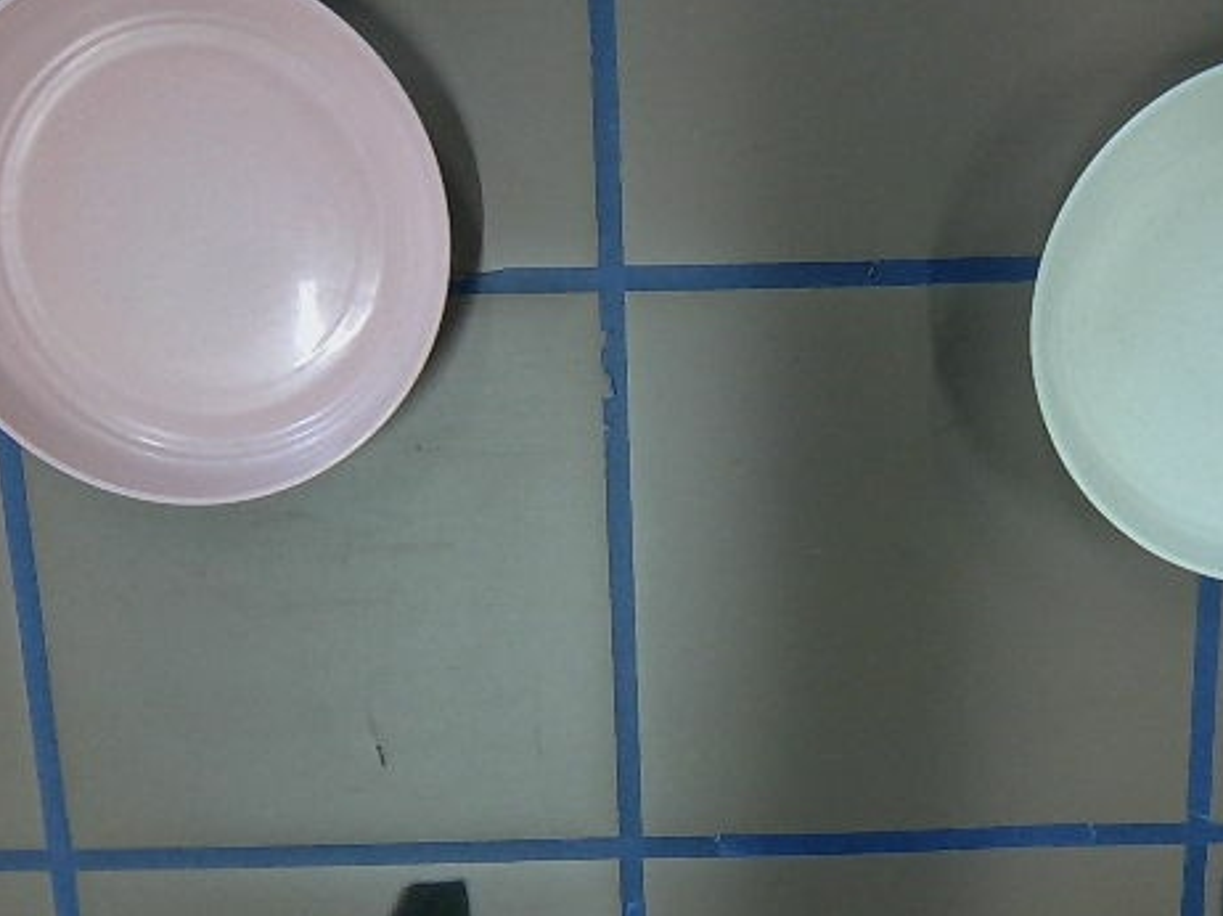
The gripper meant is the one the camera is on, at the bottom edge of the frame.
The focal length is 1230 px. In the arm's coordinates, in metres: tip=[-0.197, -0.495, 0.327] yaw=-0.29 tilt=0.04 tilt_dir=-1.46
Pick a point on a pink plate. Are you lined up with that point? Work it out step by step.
Pink plate: pixel (173, 207)
Going straight down, the gripper lands at: (767, 482)
Offset right in the picture ≈ -0.226 m
Offset up in the picture ≈ 0.113 m
Picture right, in the arm's axes = (cos(yaw), sin(yaw)) = (cos(-0.29), sin(-0.29)) = (0.958, -0.286)
Picture up, in the arm's axes = (-sin(yaw), cos(yaw)) = (0.286, 0.958)
Move = offset right * picture right + offset up * picture up = -0.226 * (0.958, -0.286) + 0.113 * (0.286, 0.958) = (-0.184, 0.173) m
Target = tip + move = (-0.197, -0.495) + (-0.184, 0.173) = (-0.381, -0.322) m
Distance to move = sqrt((-0.184)^2 + 0.173^2) = 0.253 m
Lined up (within 0.02 m)? 0.253 >= 0.02, so no
